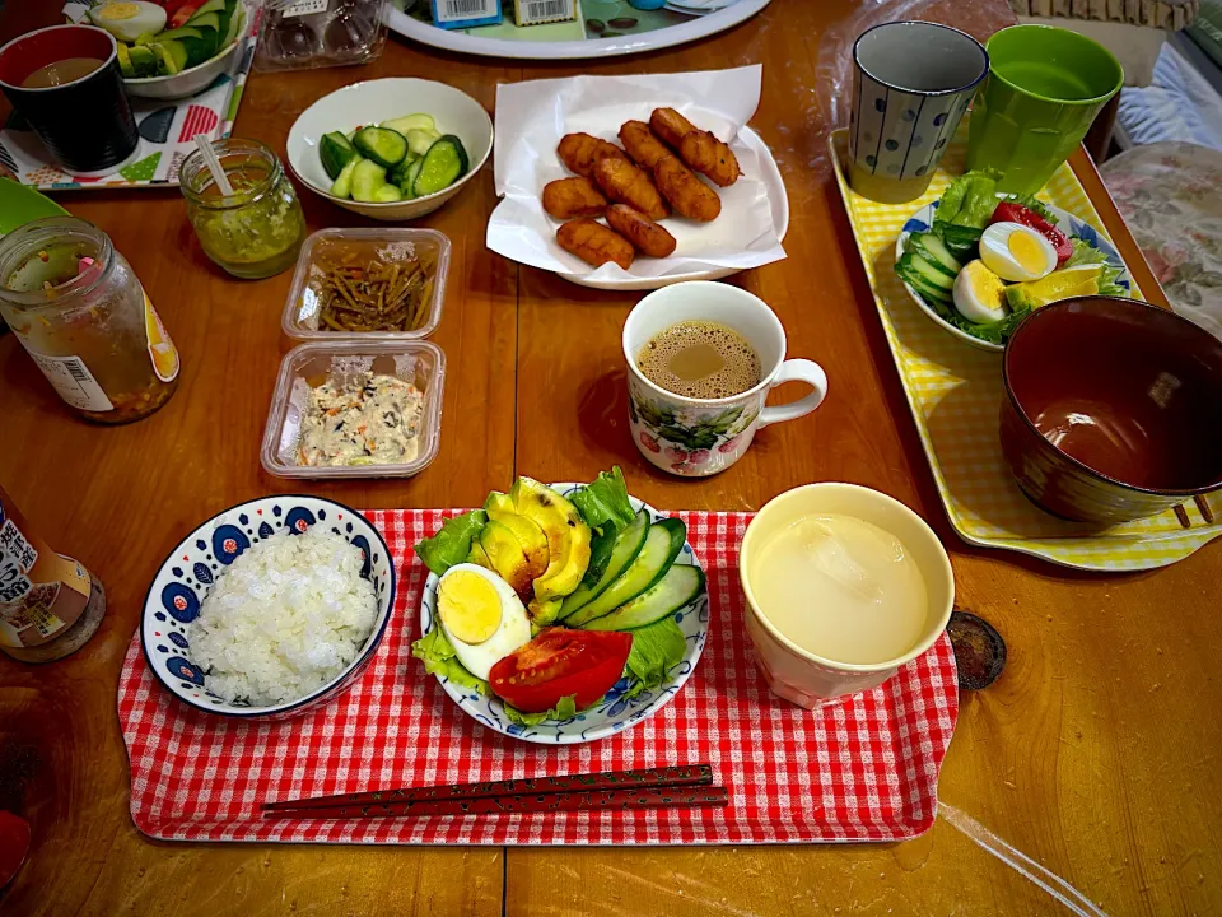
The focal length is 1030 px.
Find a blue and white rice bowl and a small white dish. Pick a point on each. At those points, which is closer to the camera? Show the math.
Blue and white rice bowl: pixel (214, 561), depth ≈ 52.4 cm
Small white dish: pixel (1063, 226), depth ≈ 67.2 cm
Compare the depths: 52.4 < 67.2
Closer: blue and white rice bowl
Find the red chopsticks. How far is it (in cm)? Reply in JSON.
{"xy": [522, 795], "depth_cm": 47.3}
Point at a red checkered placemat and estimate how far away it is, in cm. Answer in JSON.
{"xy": [449, 745], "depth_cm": 49.7}
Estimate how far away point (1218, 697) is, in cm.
51.2
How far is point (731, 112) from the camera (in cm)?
77.0
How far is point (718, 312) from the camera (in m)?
0.58
